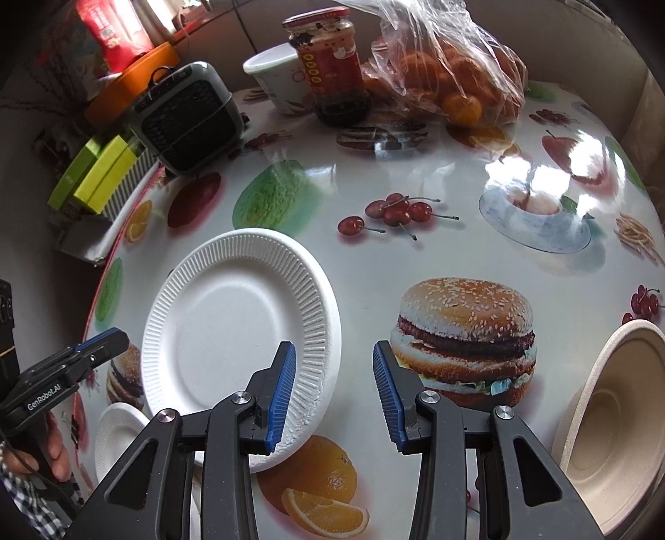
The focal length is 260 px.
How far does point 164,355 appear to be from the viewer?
6.83 inches

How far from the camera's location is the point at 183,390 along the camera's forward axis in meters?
0.159

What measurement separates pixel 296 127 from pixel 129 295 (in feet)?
0.918

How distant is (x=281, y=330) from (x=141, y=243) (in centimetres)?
25.1

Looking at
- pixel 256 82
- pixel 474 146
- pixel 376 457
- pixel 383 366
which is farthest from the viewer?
pixel 256 82

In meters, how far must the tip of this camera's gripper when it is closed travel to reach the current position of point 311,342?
0.017

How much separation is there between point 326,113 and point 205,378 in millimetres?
278

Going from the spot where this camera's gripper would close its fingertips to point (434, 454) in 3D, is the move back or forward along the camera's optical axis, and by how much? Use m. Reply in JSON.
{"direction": "back", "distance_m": 0.082}

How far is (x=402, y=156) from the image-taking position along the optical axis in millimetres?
201

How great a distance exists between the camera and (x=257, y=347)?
0.515 feet

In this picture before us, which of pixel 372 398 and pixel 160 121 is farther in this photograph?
pixel 160 121

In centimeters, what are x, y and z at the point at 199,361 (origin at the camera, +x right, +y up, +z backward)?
(-9.8, -5.9, -16.6)

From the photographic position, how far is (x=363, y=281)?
0.164 m

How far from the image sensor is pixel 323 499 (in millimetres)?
113

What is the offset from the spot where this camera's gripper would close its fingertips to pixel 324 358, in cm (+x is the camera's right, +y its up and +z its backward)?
(-0.5, -0.4, -0.1)

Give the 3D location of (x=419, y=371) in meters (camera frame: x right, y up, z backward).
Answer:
(0.050, -0.050, -0.133)

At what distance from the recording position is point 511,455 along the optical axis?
0.136 feet

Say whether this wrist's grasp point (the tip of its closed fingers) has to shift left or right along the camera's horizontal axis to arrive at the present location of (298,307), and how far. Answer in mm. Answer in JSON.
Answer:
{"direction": "left", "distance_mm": 21}

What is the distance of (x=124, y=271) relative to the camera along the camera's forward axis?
0.829 ft

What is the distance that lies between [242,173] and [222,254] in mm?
115

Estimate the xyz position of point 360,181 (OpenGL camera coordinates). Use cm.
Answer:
(2.4, 8.4, -20.0)

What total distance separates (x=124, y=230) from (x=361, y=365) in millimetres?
394

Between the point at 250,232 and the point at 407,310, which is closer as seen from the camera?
the point at 407,310

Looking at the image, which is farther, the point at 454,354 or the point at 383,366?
the point at 454,354

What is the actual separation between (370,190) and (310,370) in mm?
141

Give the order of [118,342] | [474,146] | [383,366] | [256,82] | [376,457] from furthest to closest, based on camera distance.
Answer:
1. [256,82]
2. [474,146]
3. [118,342]
4. [376,457]
5. [383,366]

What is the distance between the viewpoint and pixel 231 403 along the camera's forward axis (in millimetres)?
72
